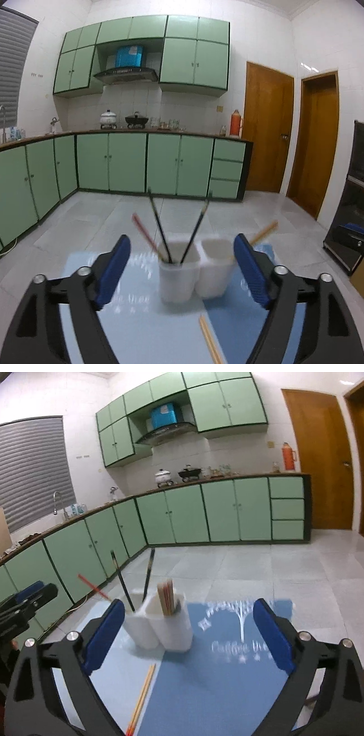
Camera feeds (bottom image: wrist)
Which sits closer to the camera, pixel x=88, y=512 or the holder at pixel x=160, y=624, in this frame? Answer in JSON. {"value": "holder at pixel x=160, y=624"}
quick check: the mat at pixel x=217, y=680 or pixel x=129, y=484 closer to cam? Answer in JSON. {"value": "mat at pixel x=217, y=680"}
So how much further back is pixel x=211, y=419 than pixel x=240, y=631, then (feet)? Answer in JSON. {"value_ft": 3.5}
